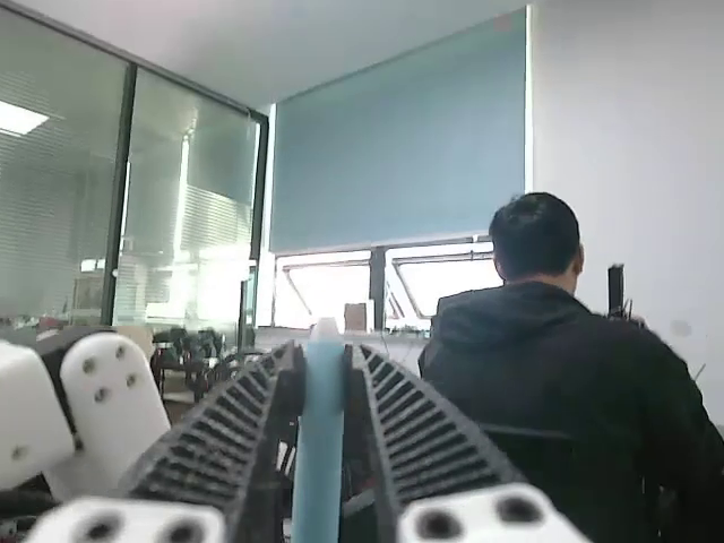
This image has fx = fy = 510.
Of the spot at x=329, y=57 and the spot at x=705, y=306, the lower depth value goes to the spot at x=705, y=306.
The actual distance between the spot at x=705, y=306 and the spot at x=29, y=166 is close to 10.8 feet.
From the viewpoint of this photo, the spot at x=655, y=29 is 6.9 feet away.
